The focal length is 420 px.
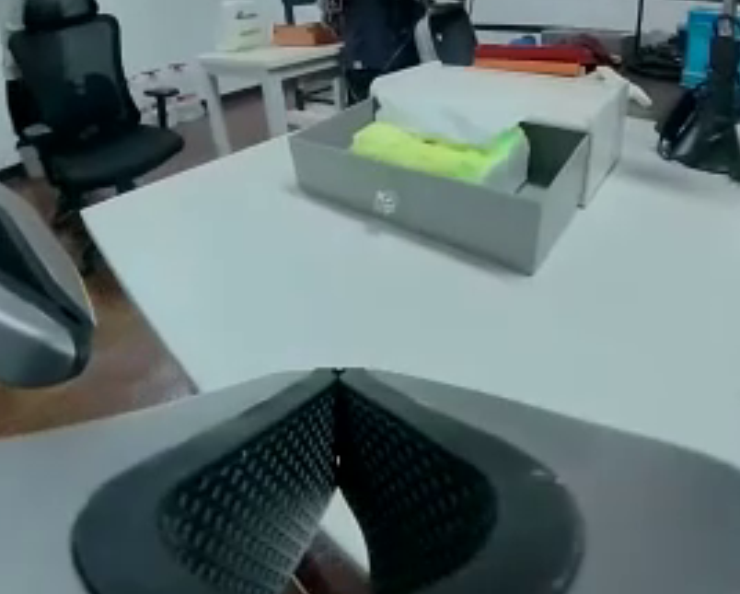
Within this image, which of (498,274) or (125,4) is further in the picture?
(125,4)

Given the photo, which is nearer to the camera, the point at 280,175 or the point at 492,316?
the point at 492,316

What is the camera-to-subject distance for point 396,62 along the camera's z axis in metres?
1.130

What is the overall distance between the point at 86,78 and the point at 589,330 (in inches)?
80.66

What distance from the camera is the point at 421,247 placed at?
1.022ft

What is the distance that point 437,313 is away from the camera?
0.260m

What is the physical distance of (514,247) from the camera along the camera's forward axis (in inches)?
10.73

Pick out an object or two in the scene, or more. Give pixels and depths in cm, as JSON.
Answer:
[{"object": "container", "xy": [445, 203], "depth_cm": 28.8}]

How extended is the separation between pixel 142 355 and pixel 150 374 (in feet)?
0.316

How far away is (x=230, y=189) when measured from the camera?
1.326ft

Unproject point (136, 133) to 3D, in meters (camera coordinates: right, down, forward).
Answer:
(-1.056, -0.685, 1.602)

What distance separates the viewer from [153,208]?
37.9 cm

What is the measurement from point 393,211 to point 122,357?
1269 mm

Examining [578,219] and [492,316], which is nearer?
[492,316]

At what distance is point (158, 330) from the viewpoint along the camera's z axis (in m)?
0.255

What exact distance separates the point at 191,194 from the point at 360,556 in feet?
1.186

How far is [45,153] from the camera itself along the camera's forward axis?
1331 mm

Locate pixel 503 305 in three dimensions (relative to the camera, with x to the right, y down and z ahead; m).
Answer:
(0.083, 0.007, 0.261)
